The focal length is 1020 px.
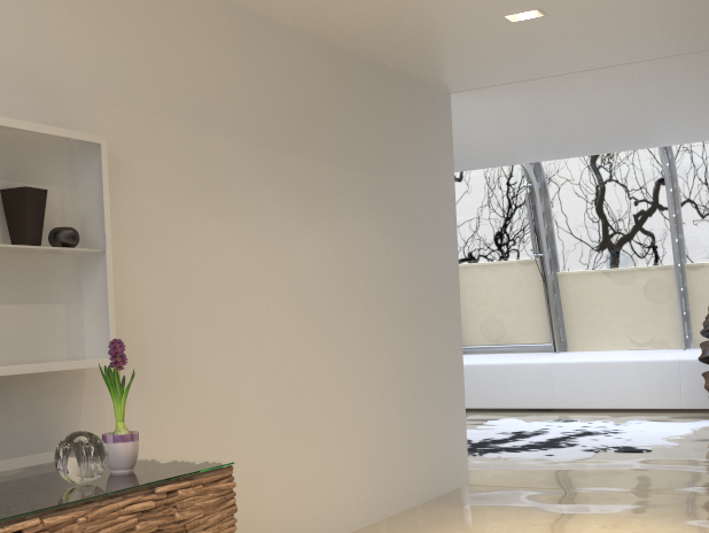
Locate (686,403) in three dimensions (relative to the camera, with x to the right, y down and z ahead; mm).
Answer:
(3835, 1586, 11741)

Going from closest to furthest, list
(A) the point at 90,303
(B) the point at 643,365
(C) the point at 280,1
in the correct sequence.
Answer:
(A) the point at 90,303 → (C) the point at 280,1 → (B) the point at 643,365

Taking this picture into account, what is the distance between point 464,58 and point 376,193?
104 cm

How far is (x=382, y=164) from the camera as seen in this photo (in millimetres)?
6610

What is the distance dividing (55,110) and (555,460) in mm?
5663

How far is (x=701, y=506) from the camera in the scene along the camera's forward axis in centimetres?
629

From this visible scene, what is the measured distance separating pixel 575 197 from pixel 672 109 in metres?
3.78

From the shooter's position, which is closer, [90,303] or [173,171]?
[90,303]

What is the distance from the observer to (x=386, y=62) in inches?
262

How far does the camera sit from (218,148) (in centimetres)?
506

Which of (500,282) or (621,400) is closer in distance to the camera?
(621,400)

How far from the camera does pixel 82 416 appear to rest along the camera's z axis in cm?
411

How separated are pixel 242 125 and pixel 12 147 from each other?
1.74 m

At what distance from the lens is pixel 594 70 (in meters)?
7.16

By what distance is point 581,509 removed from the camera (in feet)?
20.8

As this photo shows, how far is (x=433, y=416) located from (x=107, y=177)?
359 centimetres

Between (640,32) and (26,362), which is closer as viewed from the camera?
(26,362)

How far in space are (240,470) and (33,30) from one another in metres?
2.28

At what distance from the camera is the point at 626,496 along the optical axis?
670 cm

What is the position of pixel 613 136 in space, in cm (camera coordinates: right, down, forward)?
(248, -124, 989)

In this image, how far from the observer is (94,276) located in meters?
3.99

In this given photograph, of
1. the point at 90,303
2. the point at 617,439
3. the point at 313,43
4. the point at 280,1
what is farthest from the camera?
the point at 617,439

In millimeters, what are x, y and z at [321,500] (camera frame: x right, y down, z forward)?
(-184, 1318, 5678)
